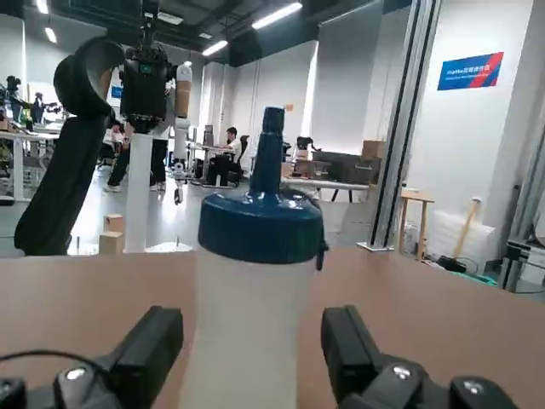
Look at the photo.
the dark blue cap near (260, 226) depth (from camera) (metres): 0.11
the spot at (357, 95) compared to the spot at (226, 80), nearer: spot at (357, 95)
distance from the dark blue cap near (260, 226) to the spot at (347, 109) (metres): 5.53
